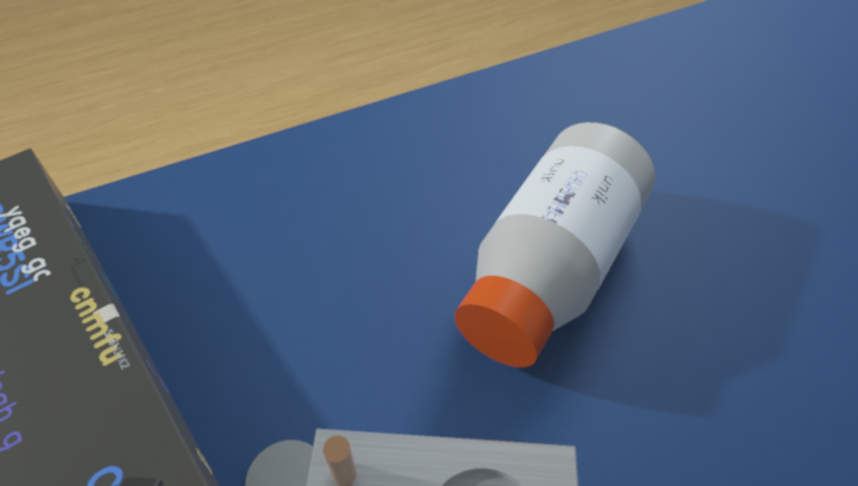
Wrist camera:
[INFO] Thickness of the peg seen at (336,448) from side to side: 0.6 cm
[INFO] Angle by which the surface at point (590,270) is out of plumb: 34°
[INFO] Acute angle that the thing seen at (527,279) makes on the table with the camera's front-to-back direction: 32°
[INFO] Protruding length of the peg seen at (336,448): 1.8 cm
